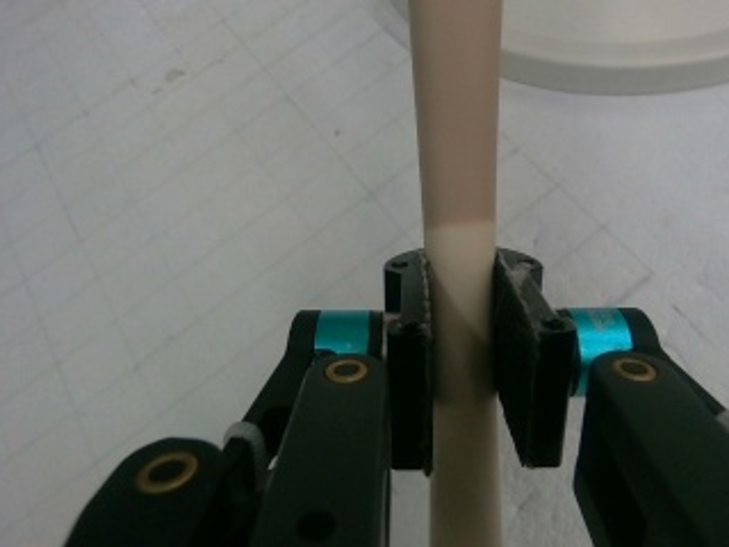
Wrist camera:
The point at (178, 347) is at a depth of 16.6cm.
The point at (709, 343) is at a depth of 12.5cm.
From where the picture was taken, the point at (618, 224) is about 14.3cm away.
The depth of the point at (121, 413) is 16.3cm.
Between the point at (254, 313) and the point at (222, 90), the nearer to the camera turns out to be the point at (254, 313).
The range from the camera to the point at (162, 83) is 21.5cm.
